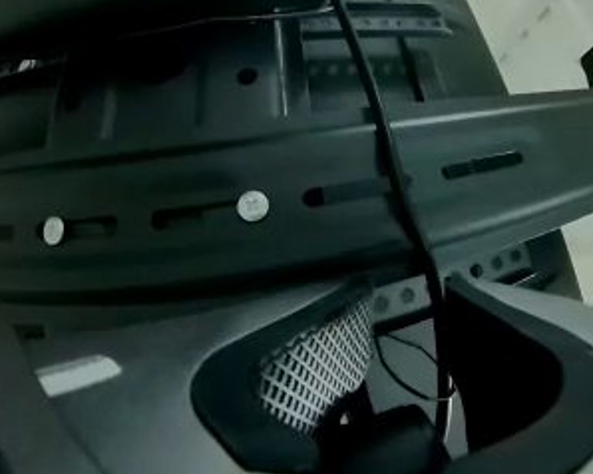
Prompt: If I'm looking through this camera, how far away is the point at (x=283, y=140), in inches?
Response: 4.8

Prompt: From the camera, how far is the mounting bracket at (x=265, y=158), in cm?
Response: 12.2

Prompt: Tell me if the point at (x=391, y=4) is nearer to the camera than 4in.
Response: No

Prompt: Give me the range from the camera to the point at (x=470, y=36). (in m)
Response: 0.236

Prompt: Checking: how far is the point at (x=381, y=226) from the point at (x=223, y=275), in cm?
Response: 6.5

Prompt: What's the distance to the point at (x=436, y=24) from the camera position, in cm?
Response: 18.3

